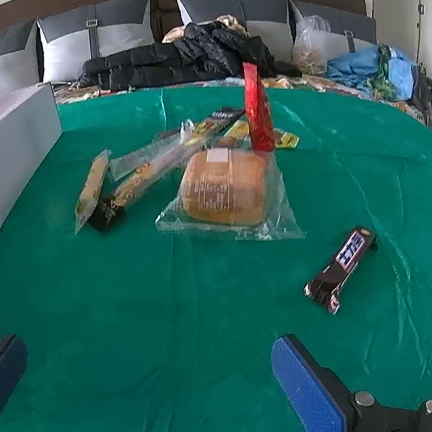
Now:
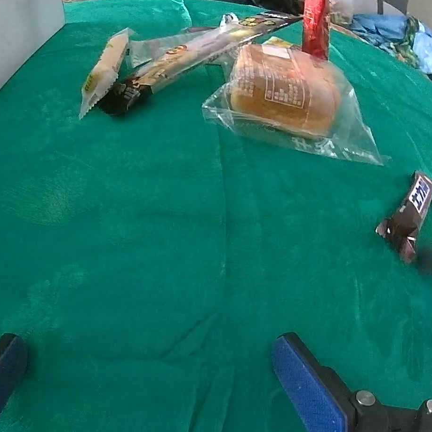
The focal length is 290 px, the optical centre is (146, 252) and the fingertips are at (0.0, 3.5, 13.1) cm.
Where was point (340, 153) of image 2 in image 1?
[273, 234]
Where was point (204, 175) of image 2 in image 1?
[159, 275]
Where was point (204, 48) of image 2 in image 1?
[164, 162]
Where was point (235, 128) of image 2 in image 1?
[186, 232]
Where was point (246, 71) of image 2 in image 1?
[185, 188]
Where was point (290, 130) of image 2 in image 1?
[222, 229]
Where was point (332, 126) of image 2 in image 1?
[265, 213]
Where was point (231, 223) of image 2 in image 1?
[177, 306]
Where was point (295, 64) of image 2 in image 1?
[230, 167]
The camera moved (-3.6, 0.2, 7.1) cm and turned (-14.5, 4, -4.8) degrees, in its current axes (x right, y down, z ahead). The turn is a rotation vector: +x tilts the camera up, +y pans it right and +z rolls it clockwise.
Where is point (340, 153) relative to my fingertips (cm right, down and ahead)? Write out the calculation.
Match in image 1: (273, 234)
Lens distortion: too large to triangulate
Depth by eye ≈ 15.6 cm
Right of the camera ≈ 13.2 cm
Down from the camera ≈ -6.7 cm
Offset = (right, down, depth) - fingertips = (13.2, -6.7, 15.6) - (0.0, 3.5, 13.1) = (13.2, -10.2, 2.5) cm
Between the fingers? no
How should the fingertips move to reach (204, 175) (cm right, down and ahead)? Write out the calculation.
Match in image 1: (159, 275)
Lens distortion: small
Without the rotation = (159, 275) rotated by (14.5, -4, 4.8) degrees = (140, 201)
Parallax in x = 140 - 204 = -64 px
Pixels from centre = 140 - 146 = -6 px
Depth = (focal length × move right - pixels from centre × move ahead) / parallax = (290 × (-3.6) - (-6) × 7.1) / (-64) = (-1044 - (-42.6)) / (-64) = -1001.4 / (-64) = 15.6 cm
Right of the camera ≈ 3.2 cm
Down from the camera ≈ -4.3 cm
Offset = (right, down, depth) - fingertips = (3.2, -4.3, 15.6) - (0.0, 3.5, 13.1) = (3.2, -7.8, 2.5) cm
Between the fingers? no
